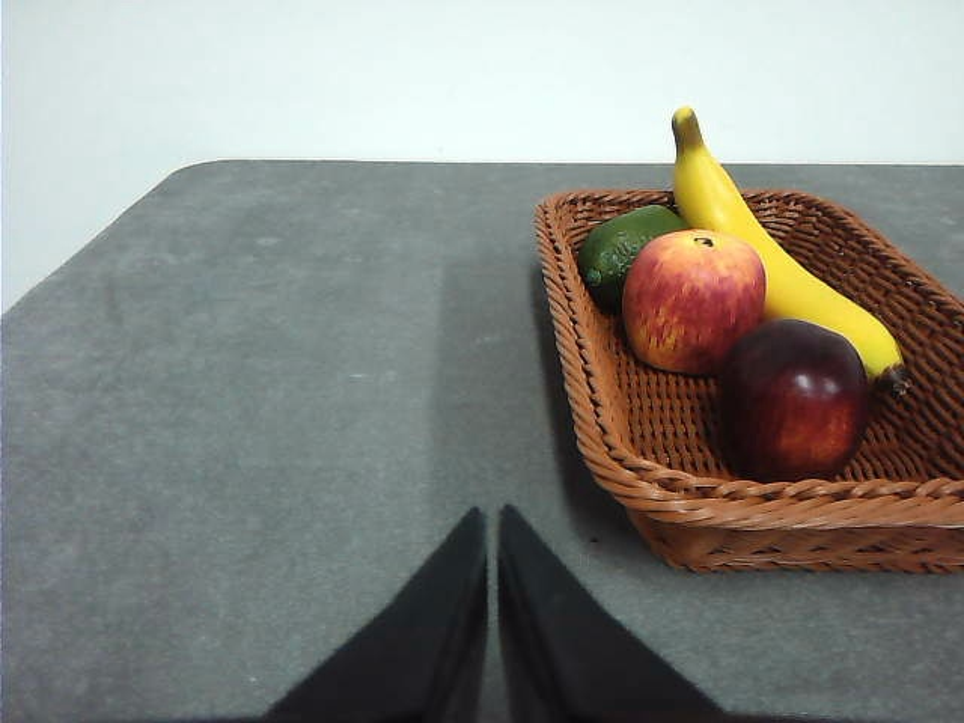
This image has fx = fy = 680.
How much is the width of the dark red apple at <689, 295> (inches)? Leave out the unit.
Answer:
2.7
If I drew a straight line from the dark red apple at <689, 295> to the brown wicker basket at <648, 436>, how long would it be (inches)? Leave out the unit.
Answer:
2.7
